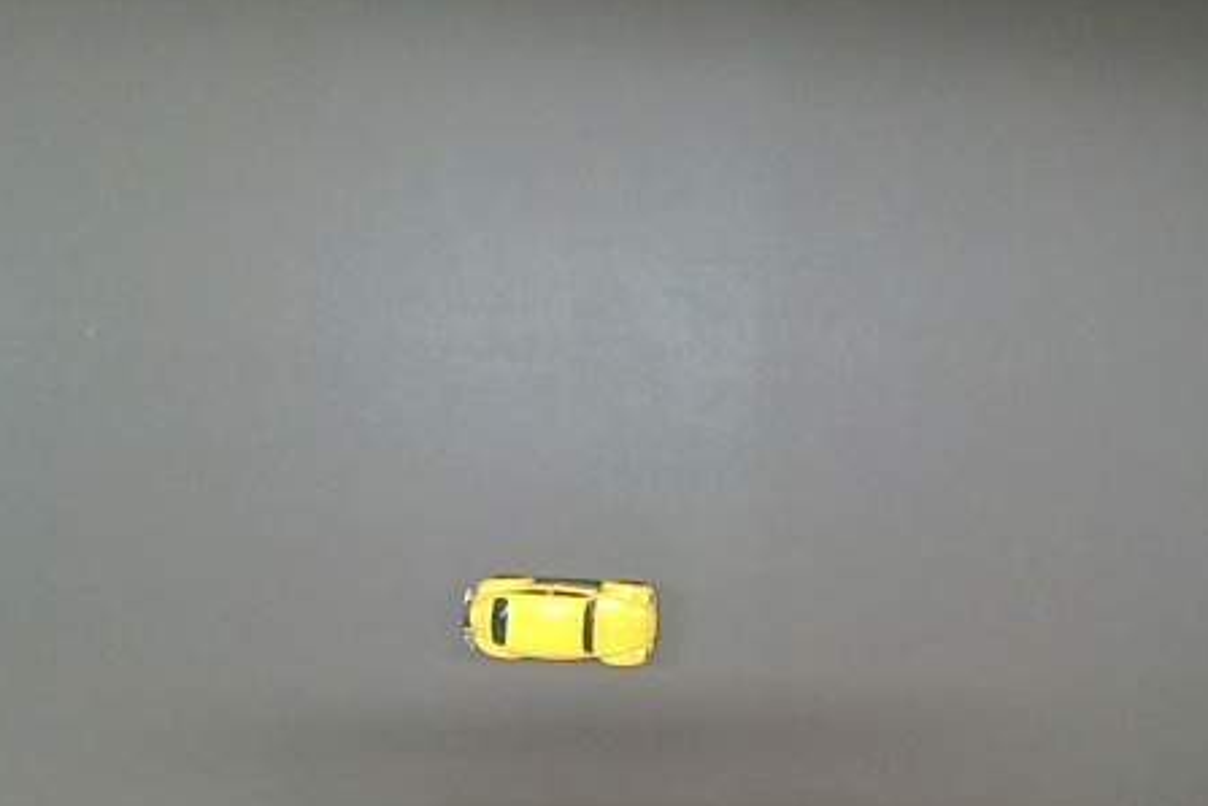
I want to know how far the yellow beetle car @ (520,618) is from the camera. That's 58.1 centimetres.
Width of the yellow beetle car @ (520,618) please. 4.4 centimetres wide.
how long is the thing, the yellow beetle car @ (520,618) around 10.8 centimetres
